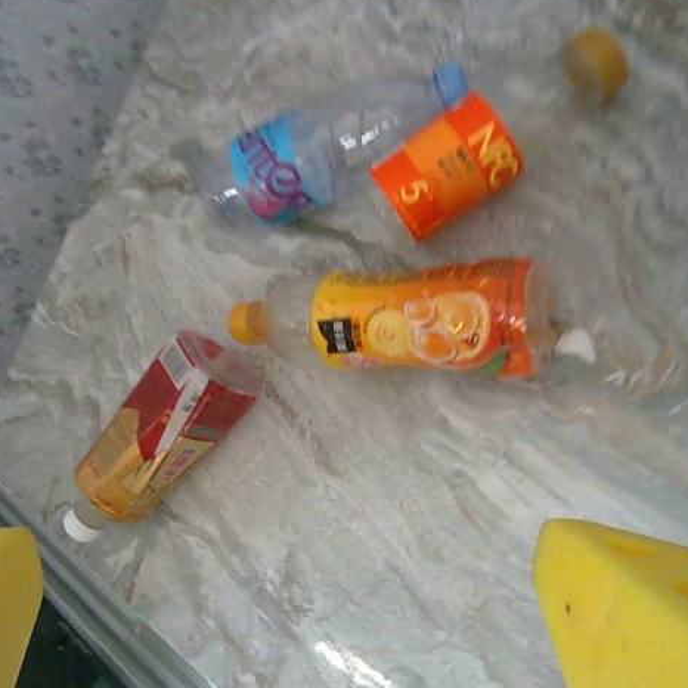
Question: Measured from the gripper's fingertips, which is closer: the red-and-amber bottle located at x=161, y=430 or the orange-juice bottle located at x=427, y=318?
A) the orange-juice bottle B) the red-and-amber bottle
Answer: A)

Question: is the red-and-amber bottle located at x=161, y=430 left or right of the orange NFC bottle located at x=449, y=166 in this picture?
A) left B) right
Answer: A)

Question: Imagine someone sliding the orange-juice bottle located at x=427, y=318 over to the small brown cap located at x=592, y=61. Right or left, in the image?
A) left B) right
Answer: B)

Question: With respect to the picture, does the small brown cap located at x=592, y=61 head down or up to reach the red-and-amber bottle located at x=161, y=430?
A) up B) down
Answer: B)

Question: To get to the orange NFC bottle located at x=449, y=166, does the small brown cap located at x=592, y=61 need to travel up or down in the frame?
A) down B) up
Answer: A)

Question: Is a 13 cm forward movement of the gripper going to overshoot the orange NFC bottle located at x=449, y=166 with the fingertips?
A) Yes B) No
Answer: B)

